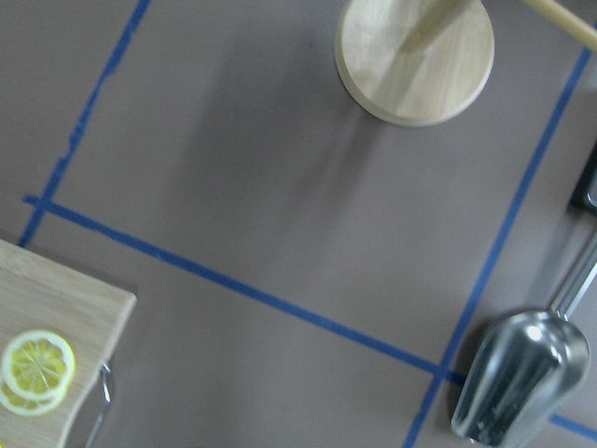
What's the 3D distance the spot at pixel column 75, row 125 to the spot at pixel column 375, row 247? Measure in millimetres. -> 297
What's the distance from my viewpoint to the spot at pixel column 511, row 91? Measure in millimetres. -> 419
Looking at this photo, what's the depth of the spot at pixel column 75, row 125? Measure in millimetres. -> 389
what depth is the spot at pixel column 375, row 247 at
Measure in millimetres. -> 409
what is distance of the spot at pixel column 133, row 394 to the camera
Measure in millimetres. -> 392
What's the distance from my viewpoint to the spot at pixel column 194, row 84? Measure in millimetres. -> 396
